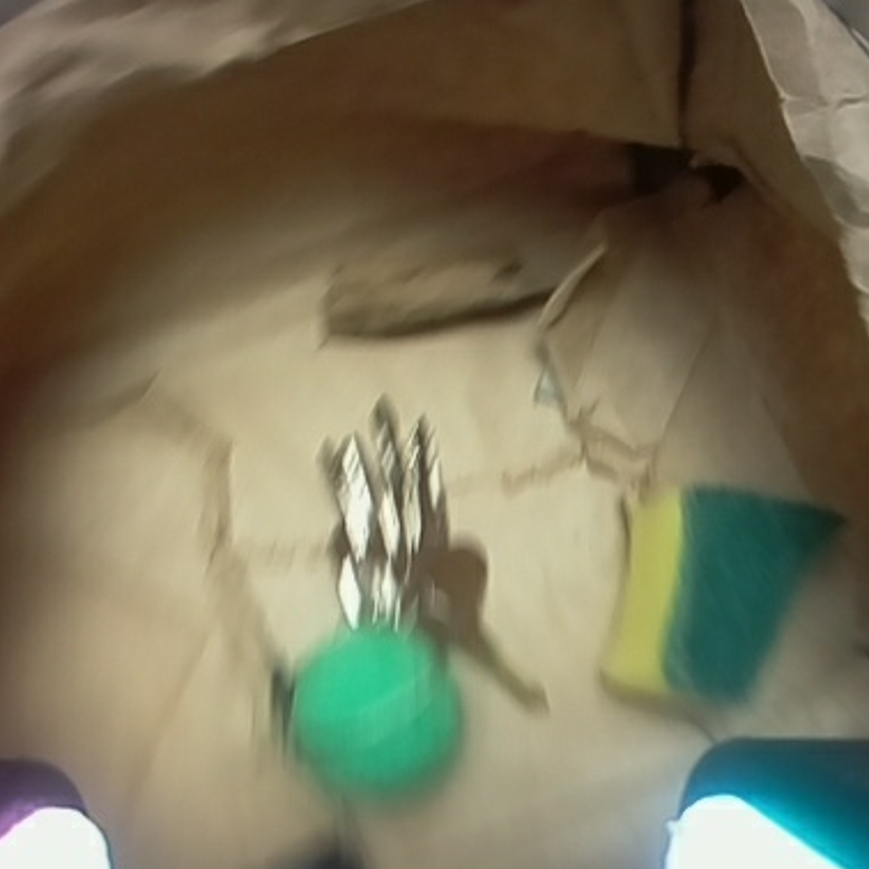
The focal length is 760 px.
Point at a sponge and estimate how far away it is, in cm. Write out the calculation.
Position in the image: (720, 557)
Endpoints: (701, 701), (739, 490)
Size in the image = sqrt((739 - 701)**2 + (701 - 490)**2) = 214 px
Physical size ~ 5.1 cm
Distance from the camera = focal length * physical size / size in the image = 760 * 5.1 / 214 = 18.1 cm
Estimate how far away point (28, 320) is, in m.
0.216
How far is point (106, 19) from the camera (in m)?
0.138
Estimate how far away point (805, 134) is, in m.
0.116
